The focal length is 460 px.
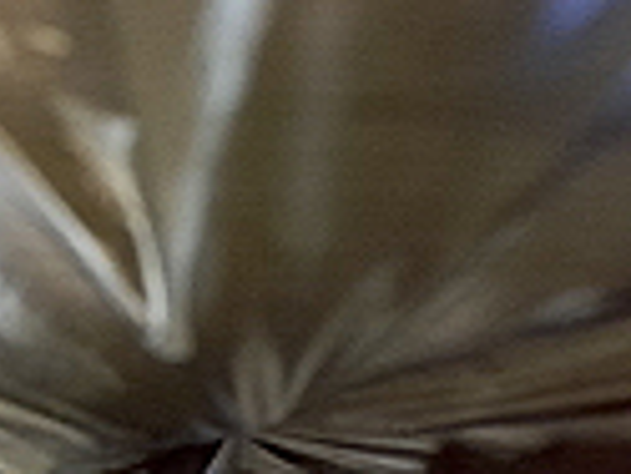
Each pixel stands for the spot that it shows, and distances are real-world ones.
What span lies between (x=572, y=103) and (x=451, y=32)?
24 millimetres

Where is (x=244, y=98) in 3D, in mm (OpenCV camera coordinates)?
(-13, -25, 81)

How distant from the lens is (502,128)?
7.6 cm

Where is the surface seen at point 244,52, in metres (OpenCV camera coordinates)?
(-0.012, -0.031, 0.077)

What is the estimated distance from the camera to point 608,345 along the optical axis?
99mm

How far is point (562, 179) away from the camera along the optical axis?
0.263ft

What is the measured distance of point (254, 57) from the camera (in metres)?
0.08

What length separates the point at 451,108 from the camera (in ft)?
0.25

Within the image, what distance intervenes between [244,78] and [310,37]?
0.01 metres

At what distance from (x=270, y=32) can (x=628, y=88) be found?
5.8 cm

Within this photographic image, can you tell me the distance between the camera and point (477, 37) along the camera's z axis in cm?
7.0

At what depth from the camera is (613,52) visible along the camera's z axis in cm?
7.2

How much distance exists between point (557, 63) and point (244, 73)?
5.1 cm

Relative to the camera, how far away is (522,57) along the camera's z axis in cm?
7.2

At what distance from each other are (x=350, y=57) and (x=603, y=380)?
0.09 meters

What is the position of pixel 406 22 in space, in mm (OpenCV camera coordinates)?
(14, -33, 70)

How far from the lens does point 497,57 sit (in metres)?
0.07
